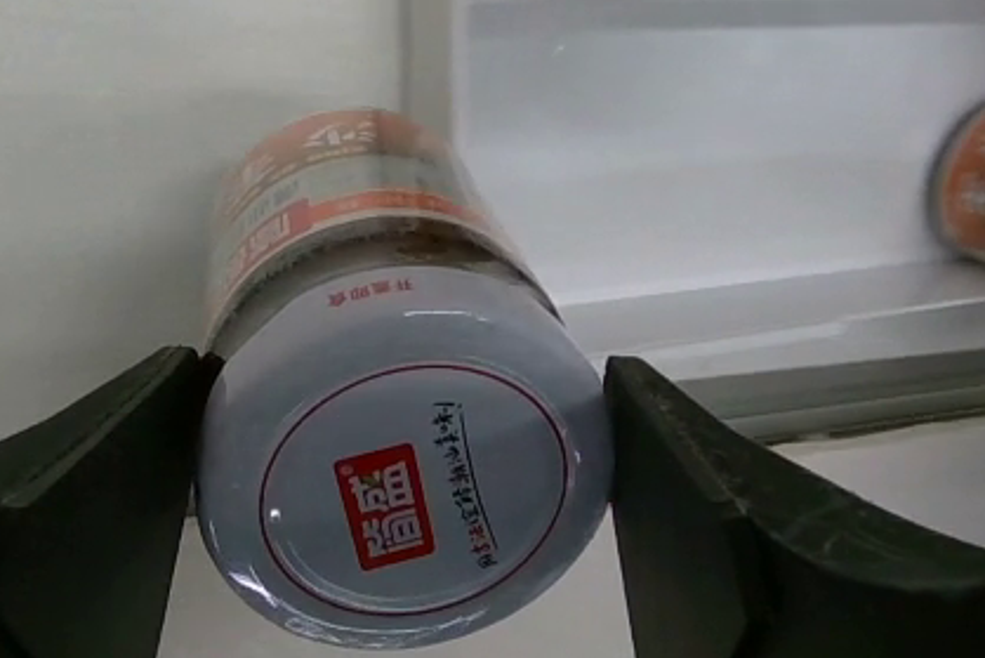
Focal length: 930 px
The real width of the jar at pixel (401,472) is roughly 54 mm.
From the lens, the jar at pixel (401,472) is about 129 mm away.
